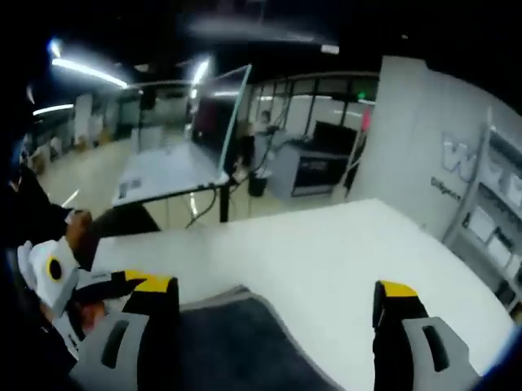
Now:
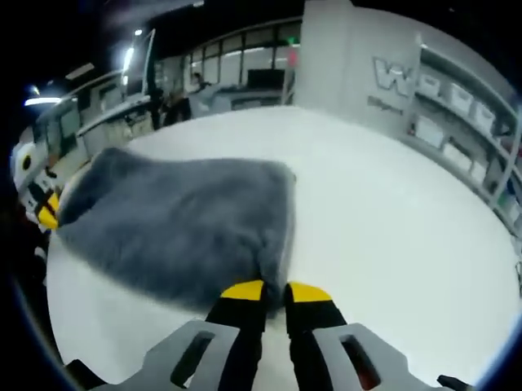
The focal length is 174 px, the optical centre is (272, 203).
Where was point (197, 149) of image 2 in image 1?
[300, 317]
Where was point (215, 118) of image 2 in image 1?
[305, 222]
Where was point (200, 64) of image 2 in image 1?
[270, 101]
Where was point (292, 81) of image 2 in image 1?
[360, 150]
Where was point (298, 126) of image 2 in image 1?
[392, 262]
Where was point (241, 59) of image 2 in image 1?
[311, 106]
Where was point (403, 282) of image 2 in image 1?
out of view
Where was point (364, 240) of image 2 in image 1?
out of view
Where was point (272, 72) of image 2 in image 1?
[340, 130]
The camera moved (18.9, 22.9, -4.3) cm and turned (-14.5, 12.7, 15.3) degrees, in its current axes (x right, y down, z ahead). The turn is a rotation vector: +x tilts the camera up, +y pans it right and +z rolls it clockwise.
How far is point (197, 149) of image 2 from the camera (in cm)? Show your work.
Match in image 1: (300, 317)
Lens distortion: too large to triangulate
Estimated depth ≈ 33.4 cm
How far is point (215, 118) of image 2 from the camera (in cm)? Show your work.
Match in image 1: (305, 222)
Lens distortion: too large to triangulate
Estimated depth ≈ 56.4 cm
